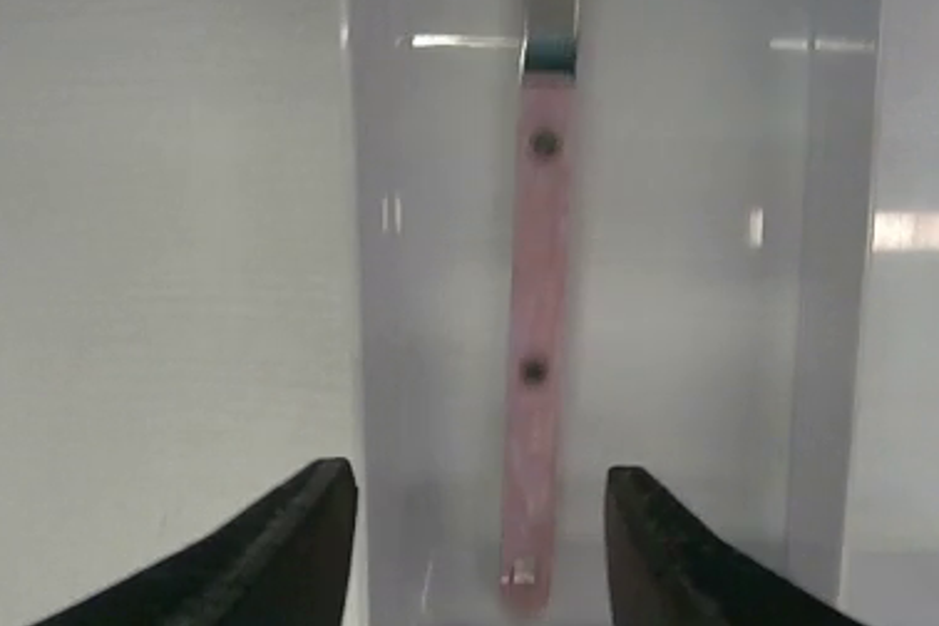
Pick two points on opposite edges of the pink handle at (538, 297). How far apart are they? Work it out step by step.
Actual span ~ 11.6 cm
Edges: (526, 614), (547, 76)
Apparent span = sqrt((547 - 526)**2 + (614 - 76)**2) = 538 px
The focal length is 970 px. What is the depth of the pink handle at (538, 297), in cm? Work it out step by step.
Depth = focal length * actual span / apparent span = 970 * 11.6 / 538 = 20.9 cm
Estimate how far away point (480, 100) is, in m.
0.193
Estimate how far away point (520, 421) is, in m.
0.208
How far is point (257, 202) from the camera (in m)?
0.202
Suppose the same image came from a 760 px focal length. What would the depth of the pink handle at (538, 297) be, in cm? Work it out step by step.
Depth = focal length * actual span / apparent span = 760 * 11.6 / 538 = 16.4 cm
